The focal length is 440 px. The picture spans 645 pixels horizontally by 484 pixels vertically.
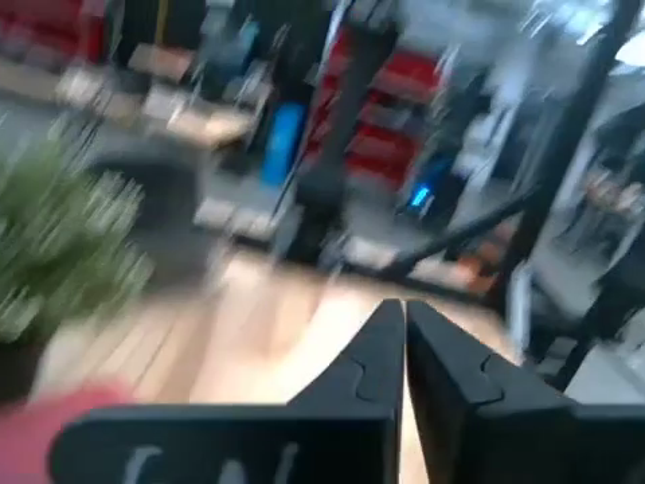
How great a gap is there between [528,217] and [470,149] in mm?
4346

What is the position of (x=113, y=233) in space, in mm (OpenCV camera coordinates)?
(-157, -6, 345)

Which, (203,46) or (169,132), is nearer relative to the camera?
(169,132)

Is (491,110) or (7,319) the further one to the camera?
(491,110)

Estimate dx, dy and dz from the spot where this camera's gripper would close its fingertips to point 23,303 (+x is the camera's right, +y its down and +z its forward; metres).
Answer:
(-0.205, 0.018, 0.179)

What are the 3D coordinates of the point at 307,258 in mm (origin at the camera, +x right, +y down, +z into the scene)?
(-25, 29, 765)

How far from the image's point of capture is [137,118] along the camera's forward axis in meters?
1.95

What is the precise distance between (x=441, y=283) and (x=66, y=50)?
5.32m

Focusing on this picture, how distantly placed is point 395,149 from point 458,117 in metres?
0.79

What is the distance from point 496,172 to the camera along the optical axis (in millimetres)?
4725

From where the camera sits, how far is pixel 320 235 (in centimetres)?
75.3

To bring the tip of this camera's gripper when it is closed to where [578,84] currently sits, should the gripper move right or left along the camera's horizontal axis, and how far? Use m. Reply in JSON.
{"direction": "right", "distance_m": 0.391}

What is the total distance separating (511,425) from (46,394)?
0.45 metres

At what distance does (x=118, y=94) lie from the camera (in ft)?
6.99

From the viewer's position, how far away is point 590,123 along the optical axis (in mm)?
670

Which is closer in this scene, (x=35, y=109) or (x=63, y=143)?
(x=63, y=143)

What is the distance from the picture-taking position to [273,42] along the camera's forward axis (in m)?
4.46

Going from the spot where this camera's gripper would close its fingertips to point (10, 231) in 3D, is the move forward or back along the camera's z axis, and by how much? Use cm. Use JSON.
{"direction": "forward", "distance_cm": 18.4}

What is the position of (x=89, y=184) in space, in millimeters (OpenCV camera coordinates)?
(-180, -44, 357)

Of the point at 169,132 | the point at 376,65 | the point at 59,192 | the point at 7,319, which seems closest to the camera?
the point at 7,319

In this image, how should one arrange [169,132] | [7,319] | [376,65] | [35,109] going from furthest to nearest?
[35,109] > [169,132] > [376,65] > [7,319]

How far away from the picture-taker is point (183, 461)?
36mm

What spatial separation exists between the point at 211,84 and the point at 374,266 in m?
4.48

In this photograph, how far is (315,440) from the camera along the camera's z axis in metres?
0.03

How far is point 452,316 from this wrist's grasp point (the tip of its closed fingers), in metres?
0.68

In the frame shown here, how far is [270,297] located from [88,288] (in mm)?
335

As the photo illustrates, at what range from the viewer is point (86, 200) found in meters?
0.34
